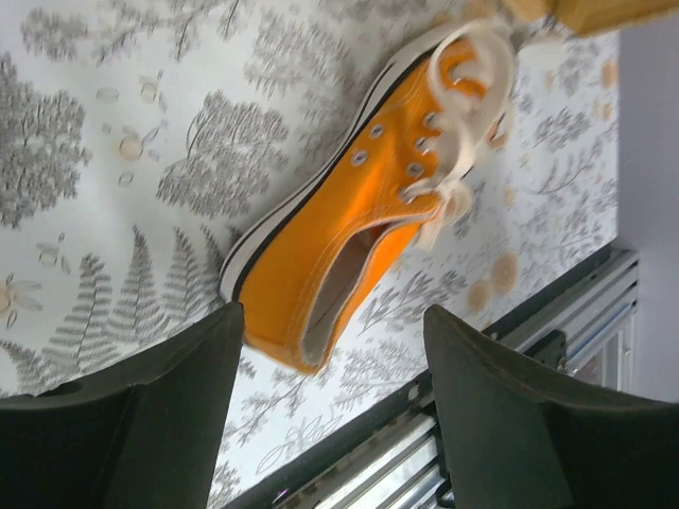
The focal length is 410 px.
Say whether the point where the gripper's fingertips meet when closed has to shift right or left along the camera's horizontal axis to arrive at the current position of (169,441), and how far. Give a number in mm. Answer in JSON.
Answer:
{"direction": "left", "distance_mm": 32}

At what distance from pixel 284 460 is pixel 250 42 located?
0.777 feet

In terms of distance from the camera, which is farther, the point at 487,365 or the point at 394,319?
the point at 394,319

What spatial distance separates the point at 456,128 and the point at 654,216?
1.548ft

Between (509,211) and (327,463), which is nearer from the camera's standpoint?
(327,463)

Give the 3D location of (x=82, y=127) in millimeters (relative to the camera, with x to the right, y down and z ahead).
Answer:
(-107, -55, 168)

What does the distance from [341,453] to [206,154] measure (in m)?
0.222

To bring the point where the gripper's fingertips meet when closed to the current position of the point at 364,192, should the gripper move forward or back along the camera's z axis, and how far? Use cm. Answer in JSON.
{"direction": "forward", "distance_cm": 4.6}

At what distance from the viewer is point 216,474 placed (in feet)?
0.742

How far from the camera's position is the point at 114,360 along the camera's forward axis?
18.7 cm

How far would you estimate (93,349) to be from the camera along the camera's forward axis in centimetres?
18.2

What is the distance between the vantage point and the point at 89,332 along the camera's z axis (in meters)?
0.180

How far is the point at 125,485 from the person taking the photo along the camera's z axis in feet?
0.225

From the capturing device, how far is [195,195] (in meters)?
0.199

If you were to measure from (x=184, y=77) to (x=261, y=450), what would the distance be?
8.04 inches

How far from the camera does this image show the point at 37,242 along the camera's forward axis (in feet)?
0.541

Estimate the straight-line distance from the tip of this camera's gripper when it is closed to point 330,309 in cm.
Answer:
3.7

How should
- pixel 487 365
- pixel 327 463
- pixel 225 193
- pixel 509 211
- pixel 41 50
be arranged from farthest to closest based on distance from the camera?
pixel 509 211 > pixel 327 463 > pixel 225 193 > pixel 41 50 > pixel 487 365

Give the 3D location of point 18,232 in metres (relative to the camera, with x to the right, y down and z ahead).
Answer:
(-0.127, -0.011, 0.161)

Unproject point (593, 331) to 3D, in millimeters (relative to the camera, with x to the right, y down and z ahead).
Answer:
(303, 86, 492)

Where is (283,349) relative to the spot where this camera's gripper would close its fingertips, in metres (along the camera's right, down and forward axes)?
(-0.020, 0.018, 0.019)

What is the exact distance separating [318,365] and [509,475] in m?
0.106

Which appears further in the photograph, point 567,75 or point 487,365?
point 567,75

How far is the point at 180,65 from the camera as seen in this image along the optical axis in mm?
187

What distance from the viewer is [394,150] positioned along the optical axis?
20.5 centimetres

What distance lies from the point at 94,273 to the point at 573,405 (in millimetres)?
185

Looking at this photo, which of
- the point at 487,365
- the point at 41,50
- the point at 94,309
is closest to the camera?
the point at 487,365
